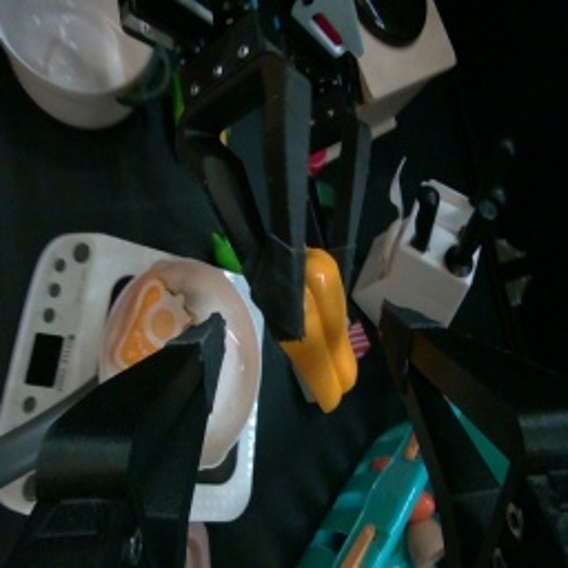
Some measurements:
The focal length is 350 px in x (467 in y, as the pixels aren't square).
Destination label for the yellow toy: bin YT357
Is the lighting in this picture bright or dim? Dim
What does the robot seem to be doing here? Handling toy food in a play kitchen
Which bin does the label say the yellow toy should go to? The label says it should go to bin YT357.
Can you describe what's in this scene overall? Black gripper jaws reach over a dark surface covered with what look like toy kitchen items. There is a pale pan with a fried-egg piece in it on a white toy stove, a yellow pepper-like toy, a white block holding black-handled utensils, and a teal container with things inside. A whitish pot sits in the upper left corner.
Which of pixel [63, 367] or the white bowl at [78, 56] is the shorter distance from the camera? Pixel [63, 367]
